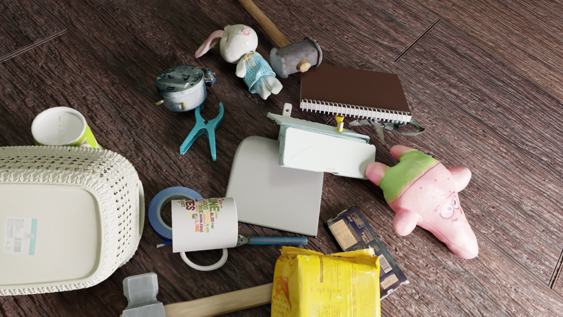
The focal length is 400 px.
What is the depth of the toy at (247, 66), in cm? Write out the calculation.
Opposite edges: (206, 38), (282, 87)
True size ≈ 17.7 cm
Size in pixels = √((282 - 206)² + (87 - 38)²) = 90 px
Distance from the camera = focal length · true size / size in pixels = 400 · 17.7 / 90 = 78.7 cm
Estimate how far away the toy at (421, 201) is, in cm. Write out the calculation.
Opposite edges: (367, 166), (477, 254)
True size ≈ 24.9 cm
Size in pixels = √((477 - 367)² + (254 - 166)²) = 141 px
Distance from the camera = focal length · true size / size in pixels = 400 · 24.9 / 141 = 70.6 cm
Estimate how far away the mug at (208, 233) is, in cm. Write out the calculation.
Opposite edges: (204, 199), (204, 271)
True size ≈ 10.6 cm
Size in pixels = 271 - 199 = 72 px
Distance from the camera = focal length · true size / size in pixels = 400 · 10.6 / 72 = 58.9 cm
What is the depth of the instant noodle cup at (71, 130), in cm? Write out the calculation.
Opposite edges: (31, 131), (93, 135)
True size ≈ 9.6 cm
Size in pixels = √((93 - 31)² + (135 - 131)²) = 62 px
Distance from the camera = focal length · true size / size in pixels = 400 · 9.6 / 62 = 61.9 cm
